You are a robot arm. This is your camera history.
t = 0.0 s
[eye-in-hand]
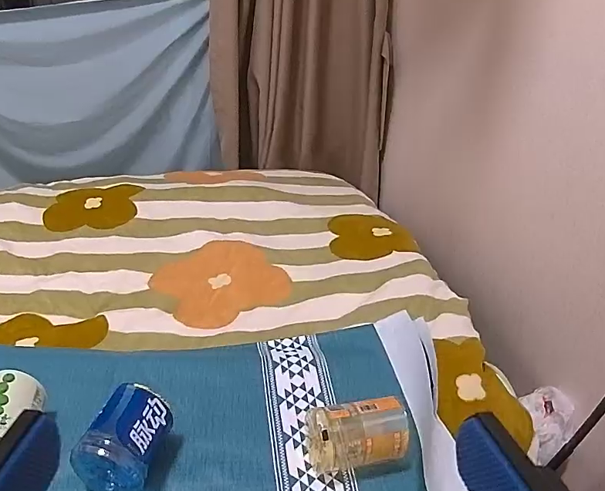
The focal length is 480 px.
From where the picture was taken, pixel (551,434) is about 733mm away.
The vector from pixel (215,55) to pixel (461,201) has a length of 865mm.
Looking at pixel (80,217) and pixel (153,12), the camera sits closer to pixel (80,217).
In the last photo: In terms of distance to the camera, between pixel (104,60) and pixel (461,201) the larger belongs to pixel (104,60).
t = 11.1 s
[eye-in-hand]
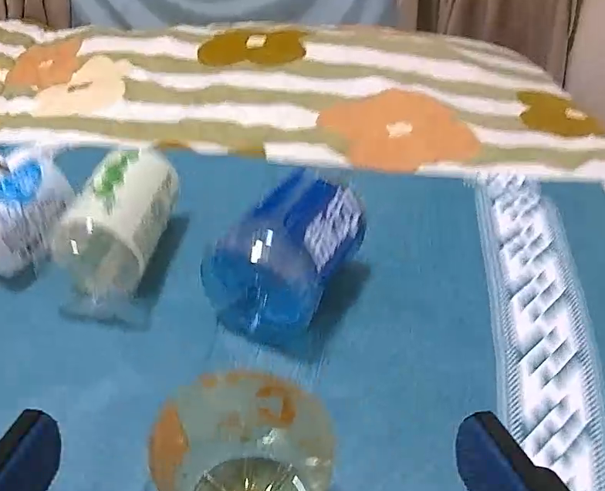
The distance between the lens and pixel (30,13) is 1292mm.
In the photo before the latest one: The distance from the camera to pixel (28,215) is 1082mm.
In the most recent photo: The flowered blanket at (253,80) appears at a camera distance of 928mm.
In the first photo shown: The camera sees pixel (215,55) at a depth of 1397mm.
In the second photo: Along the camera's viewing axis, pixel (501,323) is 274mm out.
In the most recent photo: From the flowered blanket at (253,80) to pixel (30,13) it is 1014mm.
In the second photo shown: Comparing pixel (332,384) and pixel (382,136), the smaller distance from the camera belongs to pixel (332,384).
